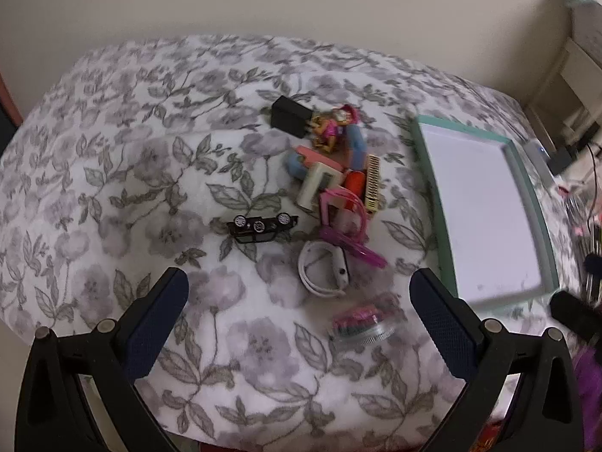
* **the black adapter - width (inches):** 2
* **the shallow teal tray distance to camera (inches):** 12
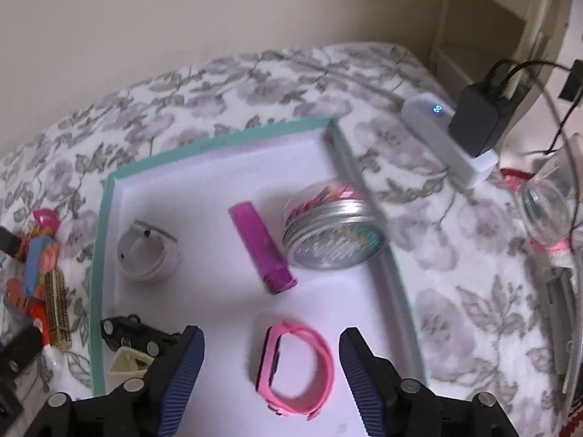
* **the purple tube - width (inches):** 1
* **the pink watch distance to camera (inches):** 7
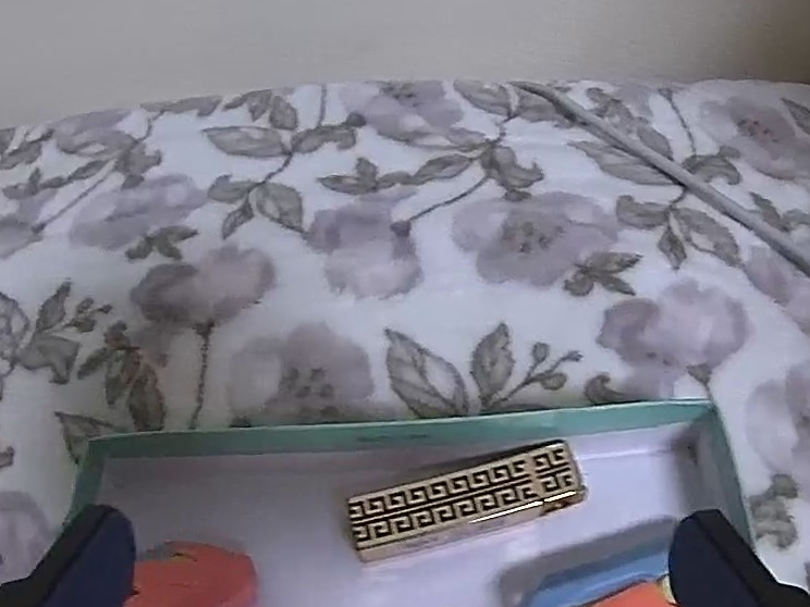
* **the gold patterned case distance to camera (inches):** 9
